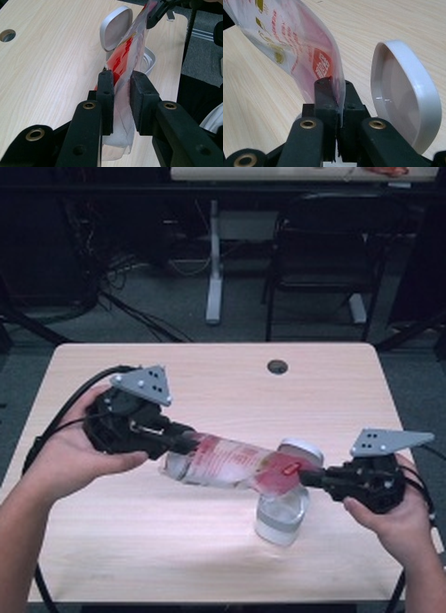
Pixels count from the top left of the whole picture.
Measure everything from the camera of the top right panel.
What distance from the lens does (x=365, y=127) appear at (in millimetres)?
71

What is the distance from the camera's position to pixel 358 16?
0.484 metres

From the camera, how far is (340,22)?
477 millimetres

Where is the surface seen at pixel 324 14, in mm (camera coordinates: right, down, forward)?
(-27, -184, 513)

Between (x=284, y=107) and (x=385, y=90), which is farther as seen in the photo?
(x=284, y=107)

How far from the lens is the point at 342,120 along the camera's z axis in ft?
0.269

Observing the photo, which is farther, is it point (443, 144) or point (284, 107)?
point (284, 107)

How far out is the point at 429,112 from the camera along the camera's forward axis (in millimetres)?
103

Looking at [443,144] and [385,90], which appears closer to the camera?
[385,90]

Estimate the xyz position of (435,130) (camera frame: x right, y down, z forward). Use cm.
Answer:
(5.3, 2.5, 10.7)

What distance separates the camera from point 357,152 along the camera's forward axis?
0.267 feet

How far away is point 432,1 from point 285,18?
1.525 feet

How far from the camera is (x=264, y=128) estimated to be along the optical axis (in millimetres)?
305

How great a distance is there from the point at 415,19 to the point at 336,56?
1.349 ft

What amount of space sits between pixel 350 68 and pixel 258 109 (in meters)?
0.186

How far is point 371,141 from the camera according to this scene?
0.065m

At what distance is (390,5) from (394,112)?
40.6 centimetres
